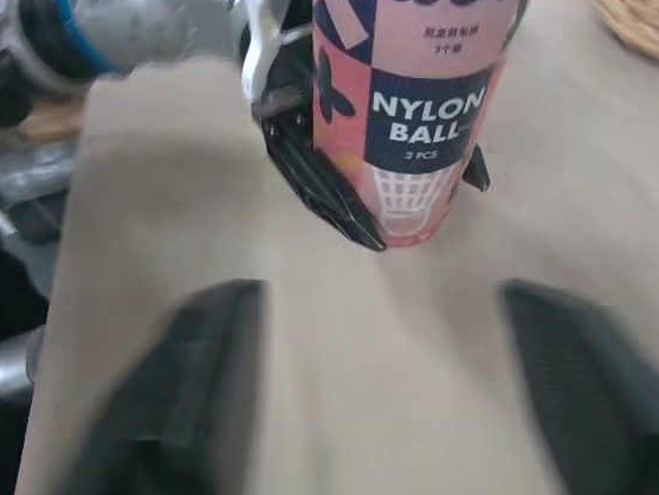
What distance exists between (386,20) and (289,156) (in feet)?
0.293

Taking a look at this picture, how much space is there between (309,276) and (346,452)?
9.7cm

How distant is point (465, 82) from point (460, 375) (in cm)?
13.3

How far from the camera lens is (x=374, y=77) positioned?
133 millimetres

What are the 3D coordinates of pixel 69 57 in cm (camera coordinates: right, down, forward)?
(-14.7, -10.8, 26.5)

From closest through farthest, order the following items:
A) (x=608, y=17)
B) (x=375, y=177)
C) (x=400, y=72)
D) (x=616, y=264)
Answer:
(x=400, y=72) → (x=375, y=177) → (x=616, y=264) → (x=608, y=17)

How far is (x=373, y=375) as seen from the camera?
0.214m

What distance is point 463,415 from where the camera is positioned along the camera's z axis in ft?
0.647

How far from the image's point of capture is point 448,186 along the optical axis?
17.6cm

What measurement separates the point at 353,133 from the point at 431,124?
0.028 m

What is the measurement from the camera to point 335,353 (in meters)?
0.225

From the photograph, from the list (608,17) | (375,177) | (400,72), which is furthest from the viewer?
(608,17)

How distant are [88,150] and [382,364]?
0.294 meters

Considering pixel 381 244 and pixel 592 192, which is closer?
pixel 381 244

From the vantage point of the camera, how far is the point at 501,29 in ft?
0.390

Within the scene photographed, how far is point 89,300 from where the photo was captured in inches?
10.52

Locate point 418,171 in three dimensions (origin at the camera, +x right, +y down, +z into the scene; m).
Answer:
(0.031, -0.027, 0.162)

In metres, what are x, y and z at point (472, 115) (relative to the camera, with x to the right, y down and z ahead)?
(0.045, -0.042, 0.146)

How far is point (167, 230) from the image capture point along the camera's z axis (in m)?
0.297

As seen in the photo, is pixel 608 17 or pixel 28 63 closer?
pixel 28 63

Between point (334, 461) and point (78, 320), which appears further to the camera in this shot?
point (78, 320)

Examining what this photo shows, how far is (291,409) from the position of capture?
20.9 cm
